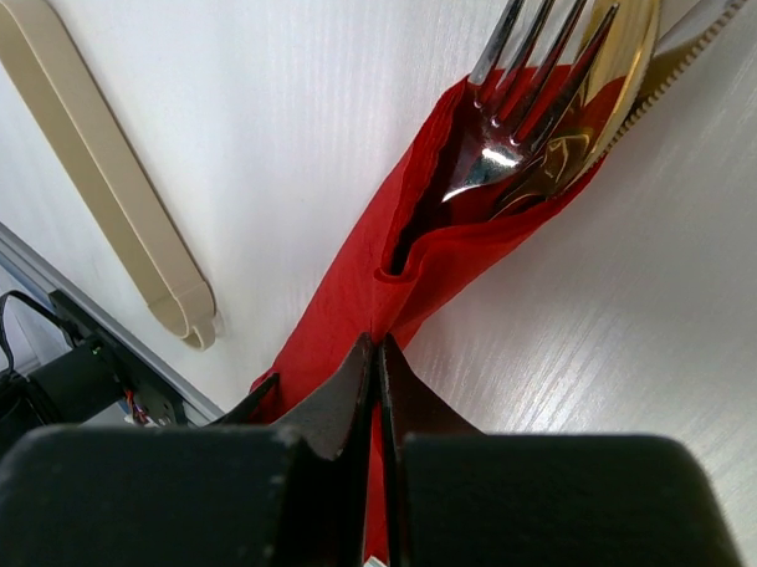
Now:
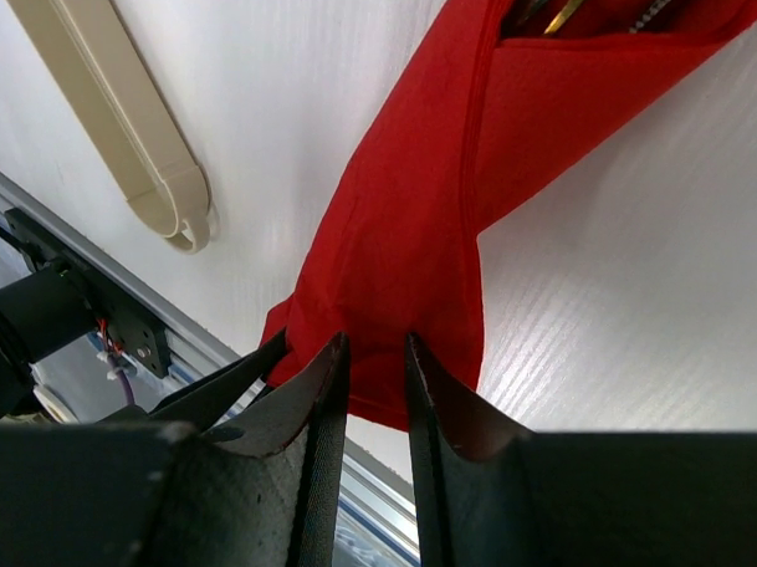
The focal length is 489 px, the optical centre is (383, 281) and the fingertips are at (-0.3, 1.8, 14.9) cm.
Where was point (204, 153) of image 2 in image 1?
[209, 272]
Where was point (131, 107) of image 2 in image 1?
[149, 241]
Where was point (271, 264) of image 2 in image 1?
[264, 360]
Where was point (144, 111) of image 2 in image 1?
[160, 242]
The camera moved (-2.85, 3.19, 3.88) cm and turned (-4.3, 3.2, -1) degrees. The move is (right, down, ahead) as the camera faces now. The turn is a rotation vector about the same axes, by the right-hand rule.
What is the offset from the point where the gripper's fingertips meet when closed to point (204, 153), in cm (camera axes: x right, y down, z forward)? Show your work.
Match in image 1: (209, 272)
Lens distortion: small
Without the rotation = (209, 272) rotated by (4.3, -3.2, 1) degrees = (177, 231)
Disparity in y = 231 - 153 = 78 px
Pixels from centre = 231 - 281 = -50 px
Depth = (focal length * move down - pixels from centre * move ahead) / disparity = (489 * 3.19 - (-50) * 3.88) / 78 = (1559.91 - (-194)) / 78 = 1753.91 / 78 = 22.5 cm
Right of the camera = (x - centre x) * depth / focal length = (204 - 383) * 22.5 / 489 = -8.2 cm
Down from the camera = (y - centre y) * depth / focal length = (153 - 281) * 22.5 / 489 = -5.9 cm
From the fingertips = (right, down, depth) - fingertips = (-8.2, -5.9, 22.5) - (-0.3, 1.8, 14.9) = (-7.9, -7.7, 7.6) cm
Between the fingers? no
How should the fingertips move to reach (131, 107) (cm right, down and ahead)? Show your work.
Match in image 1: (149, 241)
Lens distortion: small
Without the rotation = (149, 241) rotated by (4.3, -3.2, 1) degrees = (113, 198)
Disparity in y = 198 - 107 = 91 px
Pixels from centre = 198 - 281 = -83 px
Depth = (focal length * move down - pixels from centre * move ahead) / disparity = (489 * 3.19 - (-83) * 3.88) / 91 = (1559.91 - (-322.04)) / 91 = 1881.95 / 91 = 20.7 cm
Right of the camera ~ -10.8 cm
Down from the camera ~ -7.5 cm
From the fingertips = (right, down, depth) - fingertips = (-10.8, -7.5, 20.7) - (-0.3, 1.8, 14.9) = (-10.5, -9.3, 5.8) cm
Between the fingers? no
